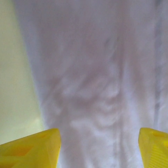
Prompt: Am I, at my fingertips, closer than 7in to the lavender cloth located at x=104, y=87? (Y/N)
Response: Y.

